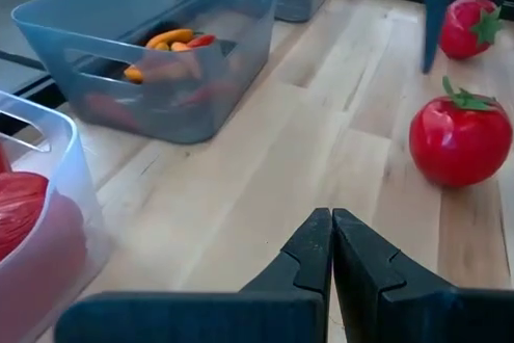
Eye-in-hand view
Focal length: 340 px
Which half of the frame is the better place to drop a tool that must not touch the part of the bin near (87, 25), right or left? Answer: right
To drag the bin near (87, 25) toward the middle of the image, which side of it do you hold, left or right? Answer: right
